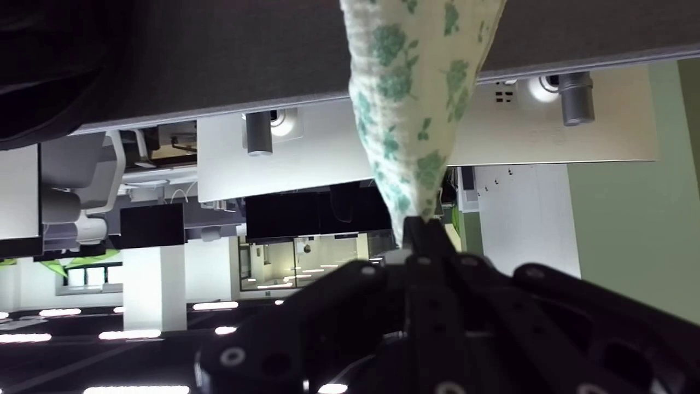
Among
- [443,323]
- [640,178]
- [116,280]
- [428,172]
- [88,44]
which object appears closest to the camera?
[443,323]

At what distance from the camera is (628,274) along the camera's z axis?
1865 mm

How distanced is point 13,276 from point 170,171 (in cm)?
481.9

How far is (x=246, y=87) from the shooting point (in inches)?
25.29

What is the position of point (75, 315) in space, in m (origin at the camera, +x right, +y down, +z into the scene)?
(-3.986, 1.680, 5.797)

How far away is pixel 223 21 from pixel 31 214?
78.6 centimetres

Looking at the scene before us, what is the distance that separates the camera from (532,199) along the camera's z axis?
8.917 feet

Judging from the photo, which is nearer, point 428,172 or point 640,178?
point 428,172

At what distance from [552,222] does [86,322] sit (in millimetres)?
6089

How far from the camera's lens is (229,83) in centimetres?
64.8

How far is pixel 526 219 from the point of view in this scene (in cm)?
284.5

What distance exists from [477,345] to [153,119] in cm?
70.2

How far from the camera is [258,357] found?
0.280ft

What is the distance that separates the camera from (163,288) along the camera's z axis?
4983 millimetres

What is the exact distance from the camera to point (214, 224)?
3684 mm

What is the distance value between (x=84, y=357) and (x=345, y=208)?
3887 mm

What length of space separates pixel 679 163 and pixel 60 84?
179.0cm

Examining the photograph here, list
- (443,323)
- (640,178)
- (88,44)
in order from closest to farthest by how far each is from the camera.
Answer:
(443,323) < (88,44) < (640,178)

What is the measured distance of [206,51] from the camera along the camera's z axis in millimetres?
659

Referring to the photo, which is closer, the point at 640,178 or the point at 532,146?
the point at 532,146

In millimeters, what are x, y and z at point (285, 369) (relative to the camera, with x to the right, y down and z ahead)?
(-15, 37, 87)

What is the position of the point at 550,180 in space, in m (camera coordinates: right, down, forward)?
(1.201, -0.111, 2.429)

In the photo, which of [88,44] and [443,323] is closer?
[443,323]
